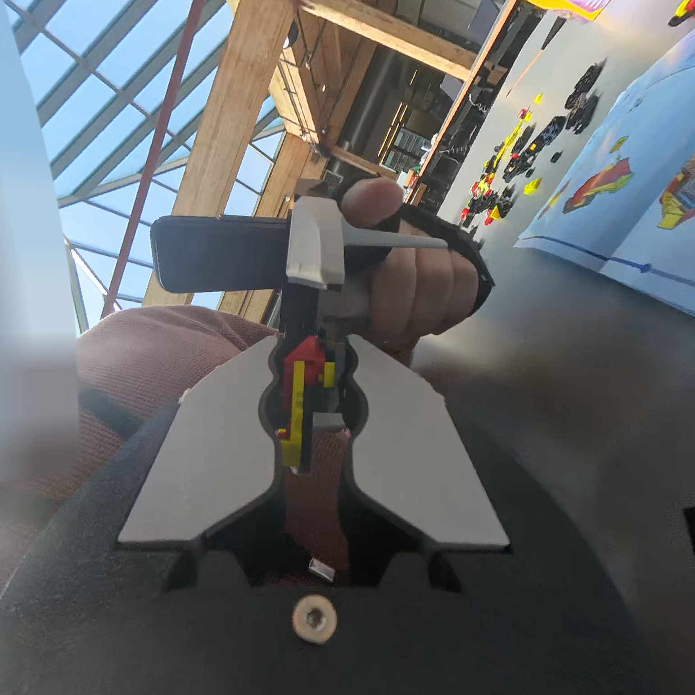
Please report the distance between the lens and point <456, 106>.
A: 3.5 meters B: 7.2 meters
=> A
What's the camera depth reading for point <587, 33>?
A: 0.4 meters B: 0.2 meters C: 0.8 meters D: 0.1 meters
=> A
Tell me which of point <287, 582> and point <50, 88> sits nearer to the lens.
A: point <287, 582> B: point <50, 88>
=> A
whats closer to the camera point <90, 101> or point <250, 645>
A: point <250, 645> B: point <90, 101>
=> A
How far does point <160, 18> lie from the point of view of this shot?
A: 7.8 meters B: 4.7 meters
=> B
